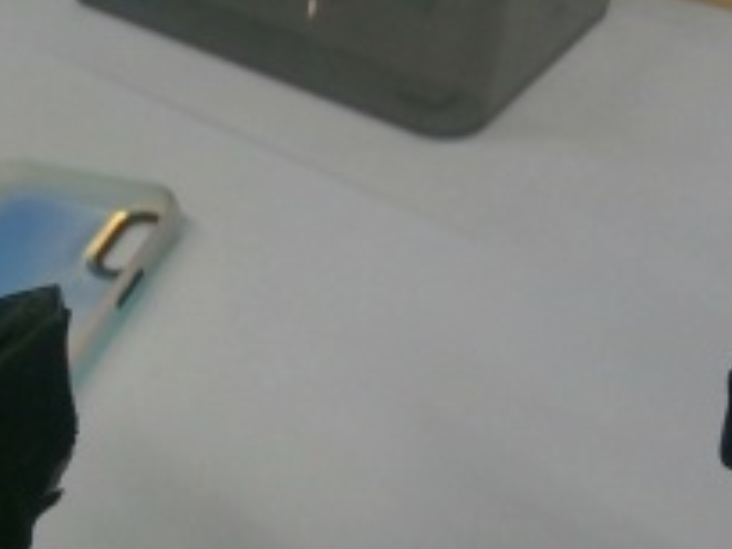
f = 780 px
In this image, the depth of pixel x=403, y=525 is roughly 183 millimeters.
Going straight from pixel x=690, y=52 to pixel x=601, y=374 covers 212 millimeters.
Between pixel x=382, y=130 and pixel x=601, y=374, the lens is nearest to pixel x=601, y=374.
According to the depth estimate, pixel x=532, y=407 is 211 millimeters from the camera.
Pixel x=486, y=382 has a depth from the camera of 216 millimeters.
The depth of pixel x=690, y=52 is 367 millimeters.
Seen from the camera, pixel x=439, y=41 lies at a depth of 276 millimeters.
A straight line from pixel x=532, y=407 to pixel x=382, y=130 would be 137 millimeters long.
